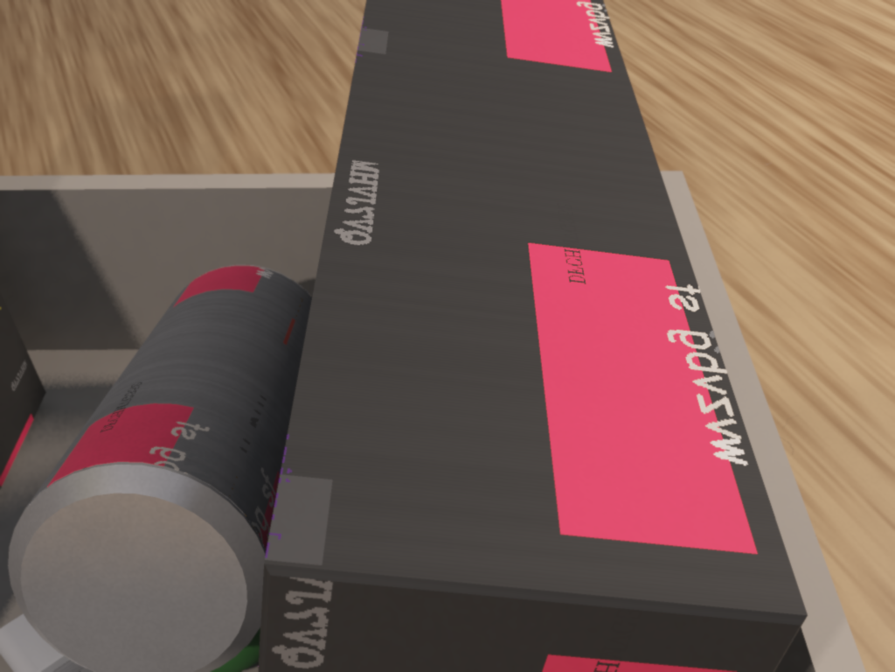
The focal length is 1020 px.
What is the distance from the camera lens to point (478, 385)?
5.26 inches

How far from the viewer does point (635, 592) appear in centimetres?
11.0

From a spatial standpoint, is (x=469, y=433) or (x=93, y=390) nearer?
(x=469, y=433)

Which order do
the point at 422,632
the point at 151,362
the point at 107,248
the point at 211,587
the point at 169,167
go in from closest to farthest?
the point at 422,632
the point at 211,587
the point at 151,362
the point at 107,248
the point at 169,167

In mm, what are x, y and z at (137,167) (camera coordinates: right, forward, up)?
(-159, 523, 86)

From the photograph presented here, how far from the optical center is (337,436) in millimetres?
122

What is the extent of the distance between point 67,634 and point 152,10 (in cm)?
58.0

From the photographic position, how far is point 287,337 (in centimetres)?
28.1

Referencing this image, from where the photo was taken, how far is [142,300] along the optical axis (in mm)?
386

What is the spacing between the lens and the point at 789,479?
9.59 inches

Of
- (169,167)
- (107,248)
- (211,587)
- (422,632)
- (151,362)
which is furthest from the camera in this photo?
(169,167)

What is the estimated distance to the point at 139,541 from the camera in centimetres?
19.9

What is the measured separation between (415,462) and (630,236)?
6.7cm

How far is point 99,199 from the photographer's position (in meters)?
0.359

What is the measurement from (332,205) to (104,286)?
0.245m

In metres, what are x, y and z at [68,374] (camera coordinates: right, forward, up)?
(-0.145, 0.389, -0.015)

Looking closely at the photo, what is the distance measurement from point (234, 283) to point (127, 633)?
11.8 cm

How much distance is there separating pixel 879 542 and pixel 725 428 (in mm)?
222

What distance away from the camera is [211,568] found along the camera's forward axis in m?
0.202

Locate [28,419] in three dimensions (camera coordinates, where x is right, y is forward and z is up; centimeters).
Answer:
(-14.7, 35.7, -2.9)

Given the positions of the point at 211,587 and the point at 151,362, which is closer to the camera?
the point at 211,587

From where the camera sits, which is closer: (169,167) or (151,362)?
(151,362)

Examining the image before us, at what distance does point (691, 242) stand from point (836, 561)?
0.109m
